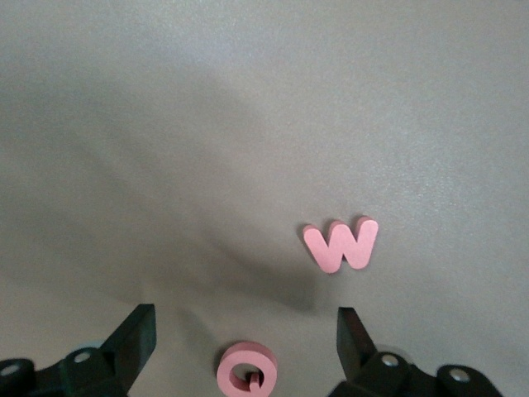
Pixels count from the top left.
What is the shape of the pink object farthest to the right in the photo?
It is shaped like the letter W.
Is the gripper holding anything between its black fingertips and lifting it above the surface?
No, the gripper does not appear to be lifting anything.
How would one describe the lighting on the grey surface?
Dim, with soft shadows
What tool-frame translation puts the tip on the half-cropped curled letter near (248, 370)? Answer in a sentence.
The move is 0.0 in right, 1.2 in down and 0.3 in forward.
